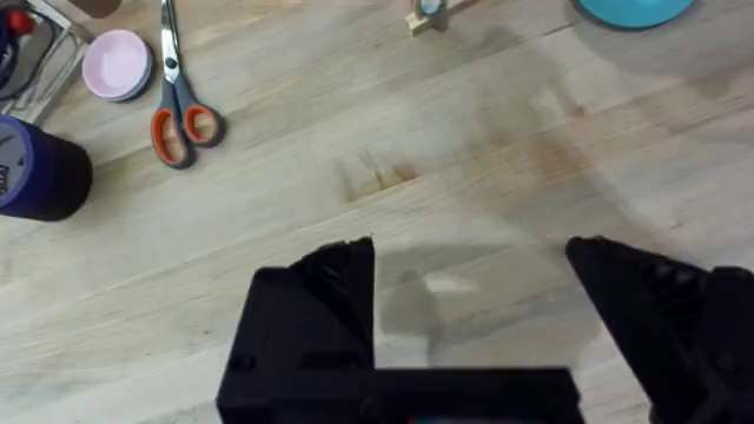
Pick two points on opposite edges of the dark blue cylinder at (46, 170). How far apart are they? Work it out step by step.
Real span ~ 9.0 cm
Edges: (46, 133), (46, 220)
Span in pixels = 220 - 133 = 87 px
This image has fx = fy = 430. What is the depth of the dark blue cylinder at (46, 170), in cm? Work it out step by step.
Depth = focal length * real span / span in pixels = 430 * 9.0 / 87 = 44.5 cm
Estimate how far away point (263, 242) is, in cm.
43.1
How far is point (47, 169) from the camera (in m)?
0.42
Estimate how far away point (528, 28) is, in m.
0.42
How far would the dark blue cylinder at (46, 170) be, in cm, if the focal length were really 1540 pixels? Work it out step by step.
Depth = focal length * real span / span in pixels = 1540 * 9.0 / 87 = 159.3 cm
